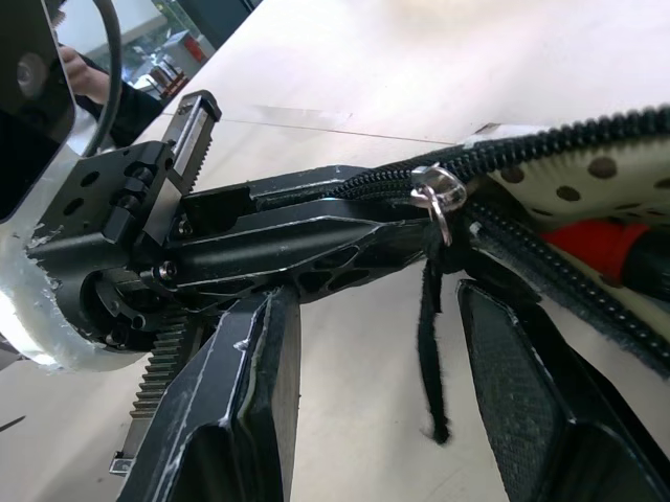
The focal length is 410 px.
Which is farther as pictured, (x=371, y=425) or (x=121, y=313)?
(x=371, y=425)

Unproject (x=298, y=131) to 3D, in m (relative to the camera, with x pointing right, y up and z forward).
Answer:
(-0.024, 0.095, 0.328)

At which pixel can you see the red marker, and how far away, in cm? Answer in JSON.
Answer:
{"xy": [597, 246], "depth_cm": 6.7}

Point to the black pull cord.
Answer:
(429, 345)

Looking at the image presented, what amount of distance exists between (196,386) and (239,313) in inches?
0.75

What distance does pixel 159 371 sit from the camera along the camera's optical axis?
4.15 inches

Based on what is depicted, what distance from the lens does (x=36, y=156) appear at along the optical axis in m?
0.10

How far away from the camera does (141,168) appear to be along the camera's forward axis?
107mm

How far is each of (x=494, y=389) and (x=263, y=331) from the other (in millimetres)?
44

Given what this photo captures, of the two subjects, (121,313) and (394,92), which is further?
(394,92)

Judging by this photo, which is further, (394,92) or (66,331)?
(394,92)

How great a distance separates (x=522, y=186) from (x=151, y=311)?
95 mm

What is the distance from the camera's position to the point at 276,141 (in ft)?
1.11

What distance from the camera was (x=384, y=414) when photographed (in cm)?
14.8

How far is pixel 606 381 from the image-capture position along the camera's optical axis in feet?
0.20

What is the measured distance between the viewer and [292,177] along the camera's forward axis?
113 millimetres

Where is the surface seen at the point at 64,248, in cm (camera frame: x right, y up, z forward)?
(-6.0, 0.1, 9.2)

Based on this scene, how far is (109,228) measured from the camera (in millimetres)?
91

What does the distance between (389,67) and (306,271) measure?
26.5cm
